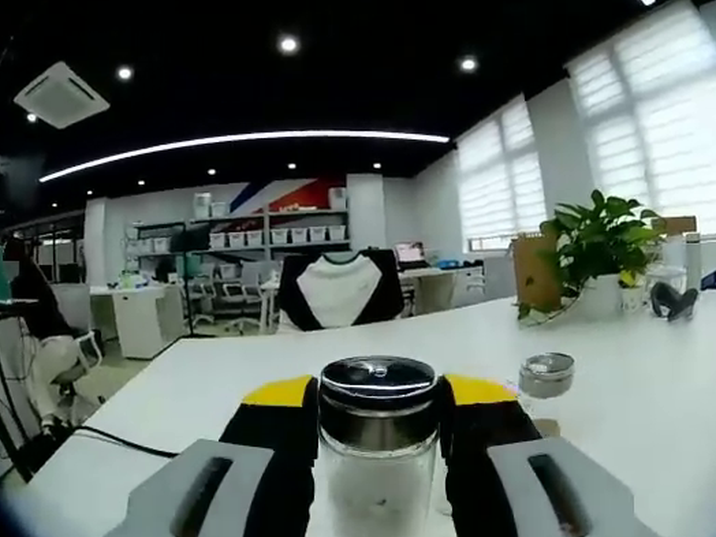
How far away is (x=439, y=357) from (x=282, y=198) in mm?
4932

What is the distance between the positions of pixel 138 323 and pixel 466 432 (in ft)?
11.231

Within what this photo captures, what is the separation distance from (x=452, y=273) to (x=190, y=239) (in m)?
3.069

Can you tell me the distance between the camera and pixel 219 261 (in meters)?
4.643

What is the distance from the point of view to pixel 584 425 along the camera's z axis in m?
0.234

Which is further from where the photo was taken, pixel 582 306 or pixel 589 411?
pixel 582 306

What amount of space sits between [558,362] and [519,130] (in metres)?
3.295

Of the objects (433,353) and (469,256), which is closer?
(433,353)

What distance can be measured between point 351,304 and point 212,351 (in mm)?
517

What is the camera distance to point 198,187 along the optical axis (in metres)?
4.647

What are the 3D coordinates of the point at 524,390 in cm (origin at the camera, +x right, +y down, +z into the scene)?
(14.3, 11.0, 20.7)

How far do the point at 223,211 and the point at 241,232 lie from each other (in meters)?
0.559

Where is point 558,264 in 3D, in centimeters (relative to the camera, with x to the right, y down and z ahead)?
(51.4, -0.4, 61.5)

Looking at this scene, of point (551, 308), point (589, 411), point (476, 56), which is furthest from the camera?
point (476, 56)

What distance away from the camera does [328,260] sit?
1.120 metres

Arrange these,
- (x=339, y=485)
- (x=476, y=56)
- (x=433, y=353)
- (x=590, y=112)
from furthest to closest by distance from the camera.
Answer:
1. (x=476, y=56)
2. (x=590, y=112)
3. (x=433, y=353)
4. (x=339, y=485)

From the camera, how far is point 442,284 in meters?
3.093

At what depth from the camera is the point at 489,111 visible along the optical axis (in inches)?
116.40

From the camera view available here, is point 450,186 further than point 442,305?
Yes

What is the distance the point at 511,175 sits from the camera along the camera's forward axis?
9.425 ft

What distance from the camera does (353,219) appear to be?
200.04 inches

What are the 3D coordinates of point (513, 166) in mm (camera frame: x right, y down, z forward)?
(1769, -1166, 2810)

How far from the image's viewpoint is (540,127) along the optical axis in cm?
226.0
